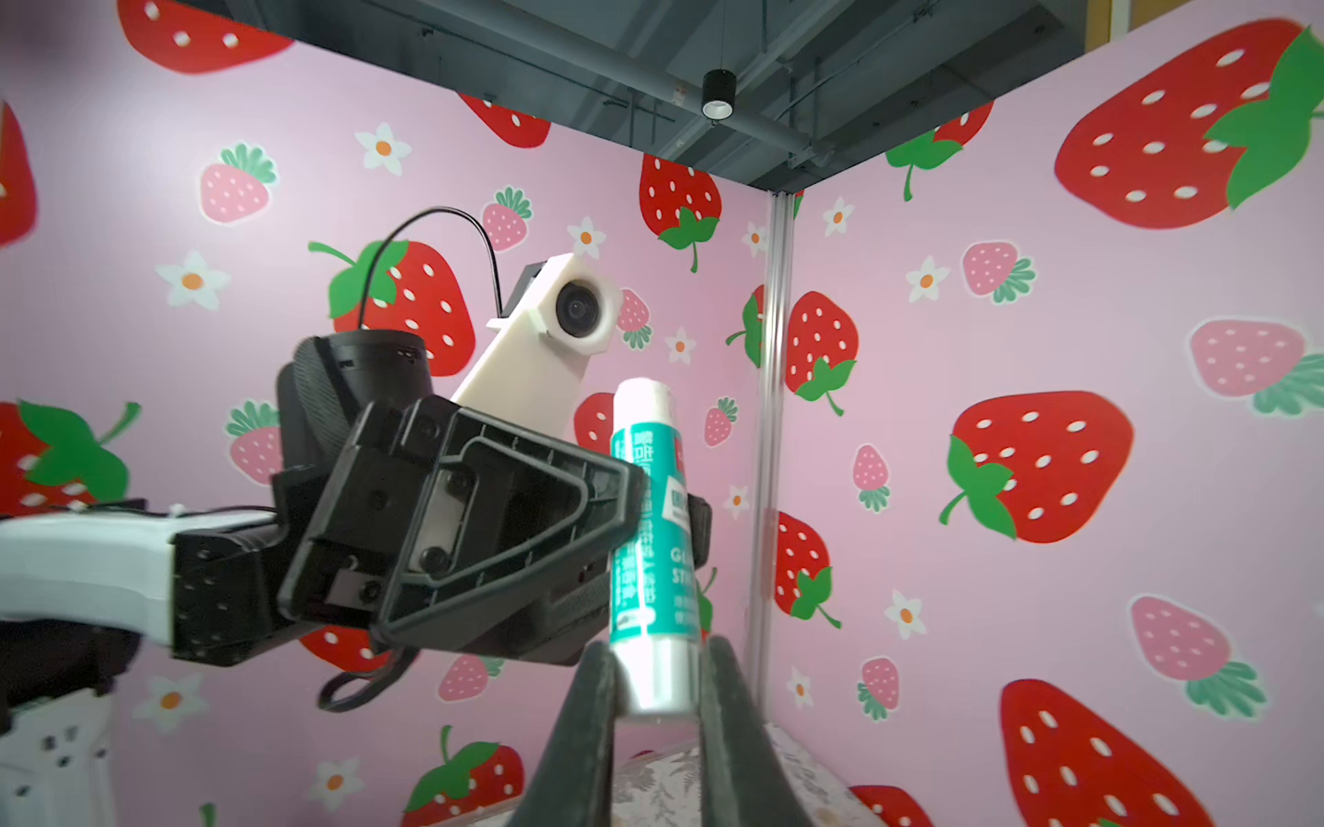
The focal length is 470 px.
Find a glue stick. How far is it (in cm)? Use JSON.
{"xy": [655, 598], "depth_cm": 9.5}
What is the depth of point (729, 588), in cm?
84.7
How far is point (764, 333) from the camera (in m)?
0.85
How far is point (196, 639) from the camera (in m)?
0.22
